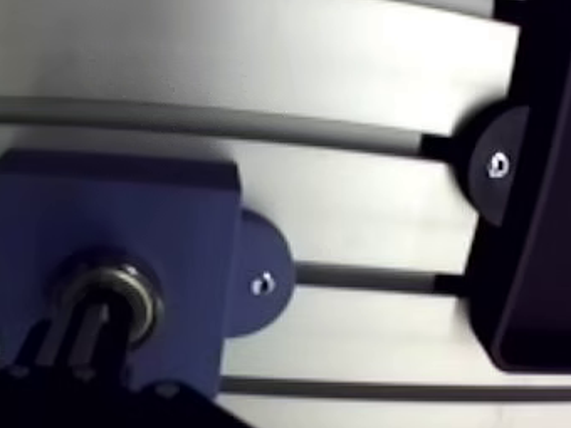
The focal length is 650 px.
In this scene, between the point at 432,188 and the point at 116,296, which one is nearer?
the point at 116,296

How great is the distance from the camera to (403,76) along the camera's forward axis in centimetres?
19.9

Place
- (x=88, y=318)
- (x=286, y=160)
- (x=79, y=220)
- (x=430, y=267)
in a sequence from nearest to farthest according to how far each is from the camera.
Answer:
(x=88, y=318), (x=79, y=220), (x=286, y=160), (x=430, y=267)

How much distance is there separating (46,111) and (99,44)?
0.098 feet

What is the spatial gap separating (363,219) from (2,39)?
131mm

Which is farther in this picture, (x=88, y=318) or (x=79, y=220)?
(x=79, y=220)

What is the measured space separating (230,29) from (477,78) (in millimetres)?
81

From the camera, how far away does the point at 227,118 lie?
0.20 m

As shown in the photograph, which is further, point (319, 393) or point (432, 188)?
point (319, 393)

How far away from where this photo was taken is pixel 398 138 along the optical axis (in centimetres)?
21.5

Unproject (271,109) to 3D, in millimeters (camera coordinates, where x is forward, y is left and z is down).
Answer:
(198, 4, -32)

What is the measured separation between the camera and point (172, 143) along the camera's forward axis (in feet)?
0.65

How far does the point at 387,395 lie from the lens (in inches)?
9.92

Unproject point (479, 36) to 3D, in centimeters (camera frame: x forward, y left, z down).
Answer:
(19.6, -6.3, -5.8)

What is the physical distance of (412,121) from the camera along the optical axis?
0.20m

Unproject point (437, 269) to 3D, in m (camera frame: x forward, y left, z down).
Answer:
(0.227, -0.055, 0.019)

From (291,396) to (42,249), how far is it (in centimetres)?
11.5

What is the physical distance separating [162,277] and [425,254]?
0.307 feet

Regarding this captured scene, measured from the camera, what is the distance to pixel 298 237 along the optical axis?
0.22 m

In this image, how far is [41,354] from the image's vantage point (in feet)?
0.46

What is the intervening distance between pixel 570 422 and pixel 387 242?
13.9 centimetres

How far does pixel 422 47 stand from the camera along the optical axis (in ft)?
0.64

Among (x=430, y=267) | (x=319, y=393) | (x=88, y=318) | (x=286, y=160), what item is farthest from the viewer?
(x=319, y=393)
